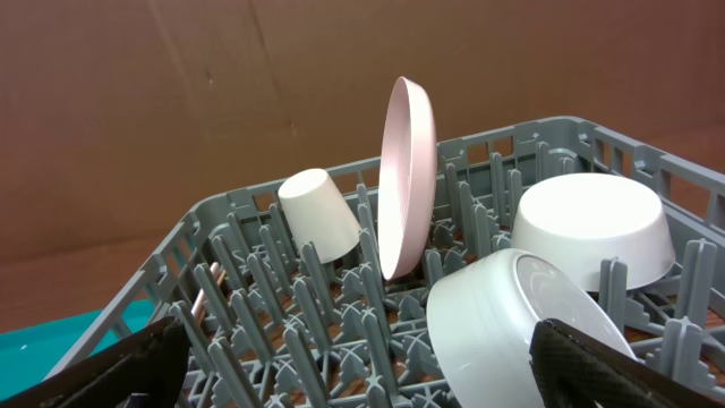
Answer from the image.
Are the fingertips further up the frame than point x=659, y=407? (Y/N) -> Y
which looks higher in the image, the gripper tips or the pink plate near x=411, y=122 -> the pink plate near x=411, y=122
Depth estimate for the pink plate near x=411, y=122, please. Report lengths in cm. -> 27
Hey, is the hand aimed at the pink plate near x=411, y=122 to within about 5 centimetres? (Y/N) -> Y
